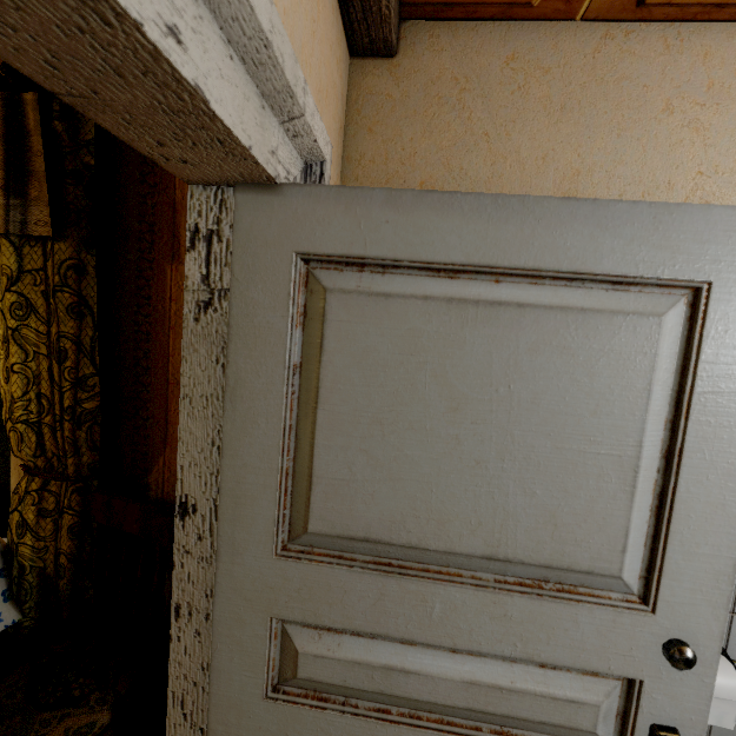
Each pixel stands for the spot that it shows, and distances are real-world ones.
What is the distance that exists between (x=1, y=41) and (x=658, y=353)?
1.11 m

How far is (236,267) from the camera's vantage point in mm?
826

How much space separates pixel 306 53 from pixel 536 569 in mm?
1306

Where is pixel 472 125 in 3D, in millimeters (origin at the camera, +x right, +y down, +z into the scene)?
(373, -863, 1332)

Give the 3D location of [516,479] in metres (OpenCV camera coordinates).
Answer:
(0.32, 0.24, 0.80)

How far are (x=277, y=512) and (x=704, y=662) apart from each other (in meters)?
0.96

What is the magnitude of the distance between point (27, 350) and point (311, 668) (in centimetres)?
149

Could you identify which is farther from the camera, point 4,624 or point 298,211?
point 4,624

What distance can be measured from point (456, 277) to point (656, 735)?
1060 mm

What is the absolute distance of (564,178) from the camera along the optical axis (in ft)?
4.32

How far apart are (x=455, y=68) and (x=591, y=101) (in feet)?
1.58

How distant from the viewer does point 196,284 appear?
873 mm

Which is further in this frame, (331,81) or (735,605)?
(735,605)

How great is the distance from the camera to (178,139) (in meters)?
0.63

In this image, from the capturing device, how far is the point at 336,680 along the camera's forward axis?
893 millimetres

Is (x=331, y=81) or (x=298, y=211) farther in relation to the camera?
(x=331, y=81)

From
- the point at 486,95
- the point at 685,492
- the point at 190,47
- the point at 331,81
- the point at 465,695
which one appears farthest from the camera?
the point at 486,95

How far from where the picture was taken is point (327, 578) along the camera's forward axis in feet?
2.86

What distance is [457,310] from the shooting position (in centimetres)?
78

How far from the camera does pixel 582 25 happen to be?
1.27 m

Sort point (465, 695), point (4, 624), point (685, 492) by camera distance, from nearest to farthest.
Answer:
point (685, 492) → point (465, 695) → point (4, 624)

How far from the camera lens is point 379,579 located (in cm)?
86

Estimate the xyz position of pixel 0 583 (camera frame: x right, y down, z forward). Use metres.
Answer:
(-1.45, 0.85, 1.50)
